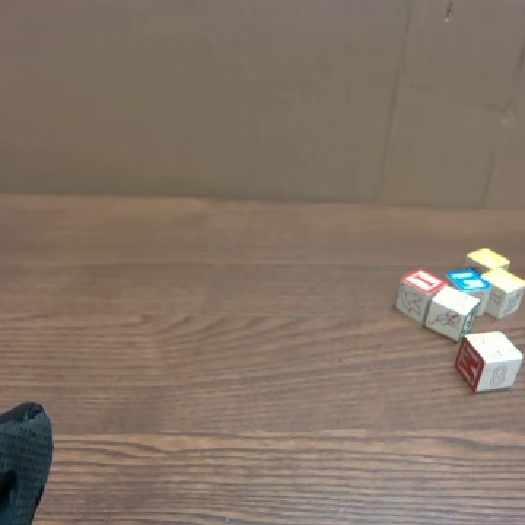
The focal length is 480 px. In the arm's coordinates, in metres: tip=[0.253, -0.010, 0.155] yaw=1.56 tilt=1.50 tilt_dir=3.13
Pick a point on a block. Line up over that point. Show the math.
Block: at (489, 358)
Where the gripper would land: below the picture
Gap right in the picture ≈ 0.145 m
Gap up in the picture ≈ 0.185 m
Picture right, in the arm's axes = (cos(yaw), sin(yaw)) = (cos(1.56), sin(1.56)) = (0.011, 1.000)
Picture up, in the arm's axes = (-sin(yaw), cos(yaw)) = (-1.000, 0.011)
Move = gap right · picture right + gap up · picture up = 0.145 · (0.011, 1.000) + 0.185 · (-1.000, 0.011) = (-0.183, 0.147) m
Goal = tip + move = (0.253, -0.010) + (-0.183, 0.147) = (0.070, 0.137) m
Length of the move = √((-0.183)² + 0.147²) = 0.235 m
Lined up before the move (within 0.02 m)? 0.235 ≥ 0.02, so no
